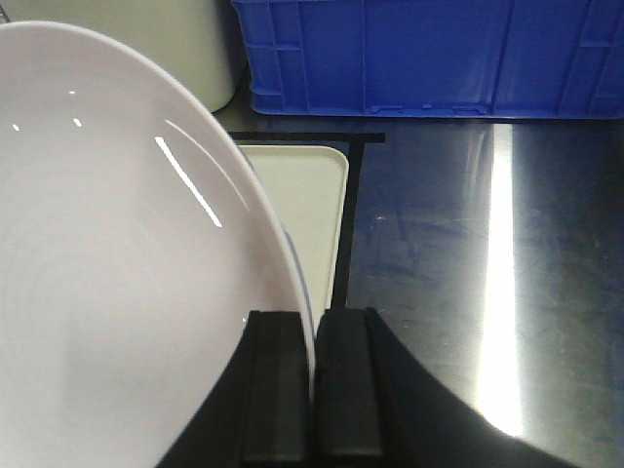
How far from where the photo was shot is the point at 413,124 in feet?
1.747

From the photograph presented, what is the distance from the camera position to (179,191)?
0.152m

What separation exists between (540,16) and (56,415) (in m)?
0.476

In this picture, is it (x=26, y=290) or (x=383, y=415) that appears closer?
(x=383, y=415)

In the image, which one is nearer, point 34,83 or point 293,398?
point 293,398

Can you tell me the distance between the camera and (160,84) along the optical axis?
0.442 ft

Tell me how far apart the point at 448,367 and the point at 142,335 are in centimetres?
24.3

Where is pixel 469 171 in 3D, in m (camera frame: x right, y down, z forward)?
(0.154, -0.045, 0.472)

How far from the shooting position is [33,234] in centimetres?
16.9

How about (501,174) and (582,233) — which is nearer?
(582,233)

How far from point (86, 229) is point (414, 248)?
29.9 cm

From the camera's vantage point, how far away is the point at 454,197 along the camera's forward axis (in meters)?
0.450

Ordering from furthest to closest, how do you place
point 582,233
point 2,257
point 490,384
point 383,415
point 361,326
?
1. point 582,233
2. point 490,384
3. point 2,257
4. point 361,326
5. point 383,415

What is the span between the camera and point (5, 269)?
17.3cm

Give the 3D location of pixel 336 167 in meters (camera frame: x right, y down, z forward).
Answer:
(0.025, -0.051, 0.493)

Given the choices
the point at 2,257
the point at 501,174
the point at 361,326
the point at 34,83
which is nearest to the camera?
the point at 361,326

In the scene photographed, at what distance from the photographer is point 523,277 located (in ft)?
1.254

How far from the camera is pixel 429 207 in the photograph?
444 millimetres

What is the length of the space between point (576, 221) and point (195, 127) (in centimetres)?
38.1

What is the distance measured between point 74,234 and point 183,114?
0.204 ft

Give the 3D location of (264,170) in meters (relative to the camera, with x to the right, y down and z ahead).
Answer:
(-0.050, -0.049, 0.502)

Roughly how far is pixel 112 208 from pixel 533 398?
29.0 cm

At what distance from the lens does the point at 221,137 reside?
128 mm
